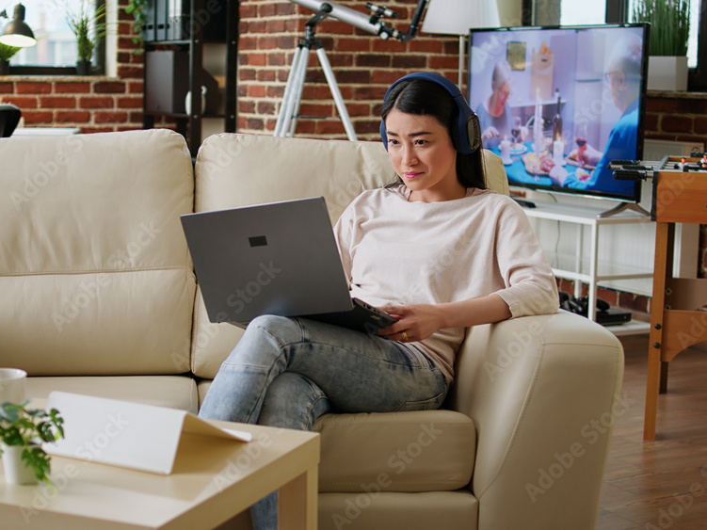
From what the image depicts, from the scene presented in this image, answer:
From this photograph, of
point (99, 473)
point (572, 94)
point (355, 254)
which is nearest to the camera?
point (99, 473)

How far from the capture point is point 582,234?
13.1 ft

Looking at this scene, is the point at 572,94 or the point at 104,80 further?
the point at 104,80

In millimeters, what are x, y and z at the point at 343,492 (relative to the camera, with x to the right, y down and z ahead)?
(-19, 408, 1679)

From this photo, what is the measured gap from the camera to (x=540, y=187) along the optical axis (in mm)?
3928

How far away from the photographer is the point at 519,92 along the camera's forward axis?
3.93m

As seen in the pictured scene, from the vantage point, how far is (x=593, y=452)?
63.0 inches

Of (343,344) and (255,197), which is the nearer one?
(343,344)

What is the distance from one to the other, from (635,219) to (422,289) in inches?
78.0

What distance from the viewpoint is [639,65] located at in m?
3.47

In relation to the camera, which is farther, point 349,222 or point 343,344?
point 349,222

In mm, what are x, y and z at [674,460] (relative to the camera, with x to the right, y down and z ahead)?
(872, 532, 2586)

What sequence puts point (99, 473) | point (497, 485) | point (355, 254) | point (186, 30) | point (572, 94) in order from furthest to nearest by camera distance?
1. point (186, 30)
2. point (572, 94)
3. point (355, 254)
4. point (497, 485)
5. point (99, 473)

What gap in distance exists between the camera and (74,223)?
6.81ft

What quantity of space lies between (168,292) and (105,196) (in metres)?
0.26

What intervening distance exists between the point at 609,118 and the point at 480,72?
0.72 m

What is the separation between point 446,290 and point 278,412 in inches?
18.3

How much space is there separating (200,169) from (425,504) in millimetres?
955

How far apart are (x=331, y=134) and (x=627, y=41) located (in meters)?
1.33

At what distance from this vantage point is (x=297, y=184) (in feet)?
6.97

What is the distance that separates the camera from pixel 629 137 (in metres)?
3.50

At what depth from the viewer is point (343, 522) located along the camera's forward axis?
166 centimetres

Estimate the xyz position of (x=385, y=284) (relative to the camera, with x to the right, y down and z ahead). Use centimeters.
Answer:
(6, 4, 190)
